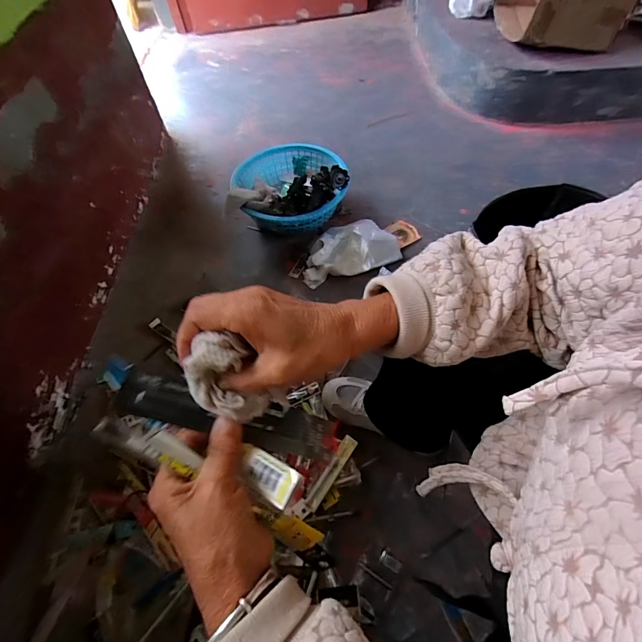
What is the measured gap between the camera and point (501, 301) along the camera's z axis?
27.3 centimetres

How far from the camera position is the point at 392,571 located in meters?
0.624

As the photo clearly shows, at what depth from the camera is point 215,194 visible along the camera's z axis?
3.919ft

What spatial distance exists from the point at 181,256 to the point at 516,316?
99.7 cm

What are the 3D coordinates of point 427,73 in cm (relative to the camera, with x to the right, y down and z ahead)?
(45.4, -105.7, 154.8)

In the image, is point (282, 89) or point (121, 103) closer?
point (121, 103)

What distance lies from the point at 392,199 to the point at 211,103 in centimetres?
94.1

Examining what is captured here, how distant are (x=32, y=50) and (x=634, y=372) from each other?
1.102 metres

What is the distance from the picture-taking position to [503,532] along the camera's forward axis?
0.311 metres

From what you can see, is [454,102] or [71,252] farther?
[454,102]

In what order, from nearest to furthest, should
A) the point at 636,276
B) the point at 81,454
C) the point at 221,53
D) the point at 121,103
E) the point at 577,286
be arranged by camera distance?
1. the point at 636,276
2. the point at 577,286
3. the point at 81,454
4. the point at 121,103
5. the point at 221,53

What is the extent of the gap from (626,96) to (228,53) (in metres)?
1.648

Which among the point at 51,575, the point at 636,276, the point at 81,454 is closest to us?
the point at 636,276

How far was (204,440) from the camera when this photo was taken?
0.897ft

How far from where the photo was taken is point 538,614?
0.181m

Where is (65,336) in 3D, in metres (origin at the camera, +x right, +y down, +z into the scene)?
(-0.584, 0.033, 0.860)

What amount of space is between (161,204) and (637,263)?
4.024ft

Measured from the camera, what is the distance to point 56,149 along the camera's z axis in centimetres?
80.8

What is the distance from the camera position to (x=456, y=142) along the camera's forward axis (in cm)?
125.7

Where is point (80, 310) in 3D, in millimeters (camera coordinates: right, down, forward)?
(-567, -27, 886)

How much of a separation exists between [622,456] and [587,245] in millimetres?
150

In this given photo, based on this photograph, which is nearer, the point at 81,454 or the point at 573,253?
the point at 573,253

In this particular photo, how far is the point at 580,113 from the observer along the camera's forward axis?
4.110 feet
